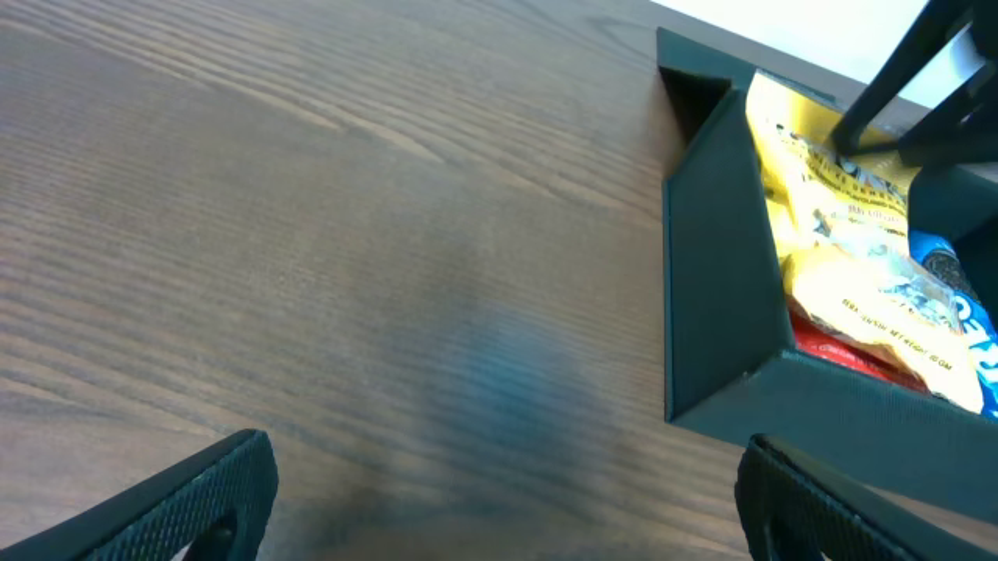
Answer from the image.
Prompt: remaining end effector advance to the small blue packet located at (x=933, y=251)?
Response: ~22 cm

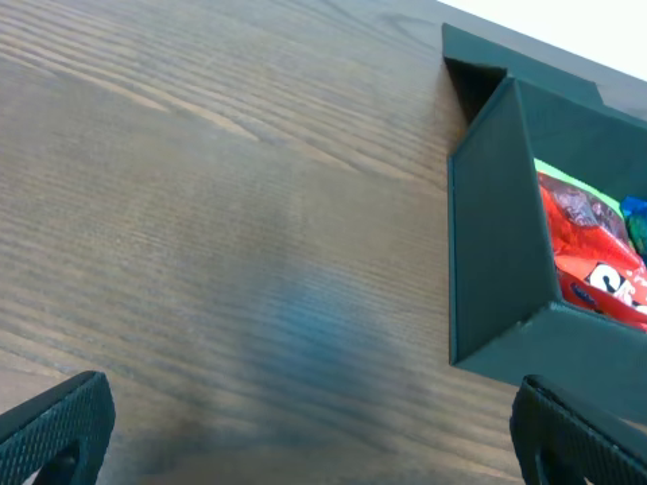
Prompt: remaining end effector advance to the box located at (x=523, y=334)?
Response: ~9 cm

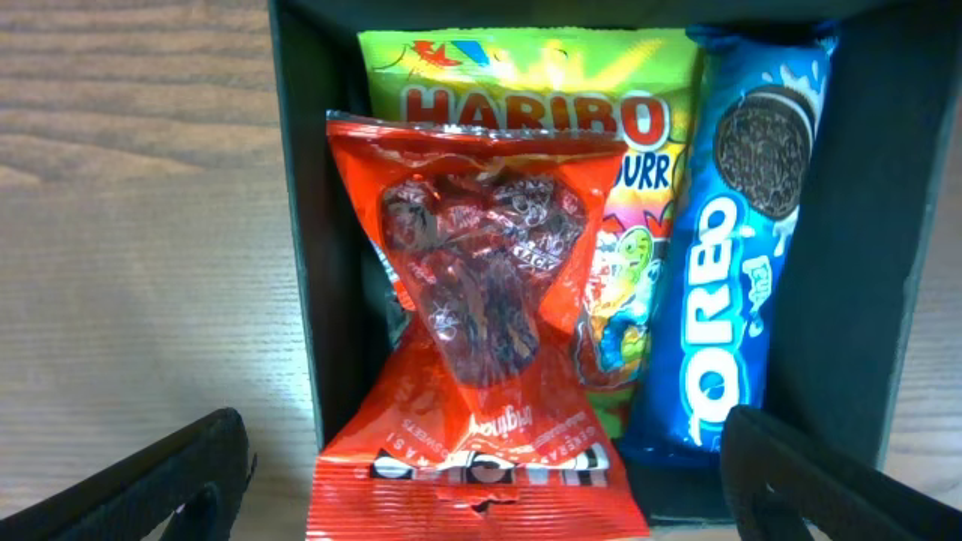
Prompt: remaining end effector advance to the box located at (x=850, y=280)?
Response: ~8 cm

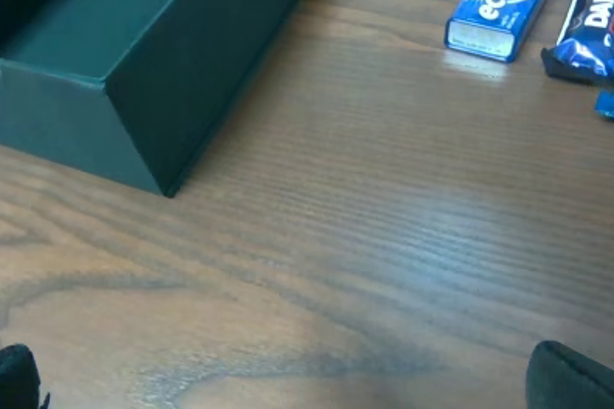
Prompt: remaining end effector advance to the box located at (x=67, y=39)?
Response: ~29 cm

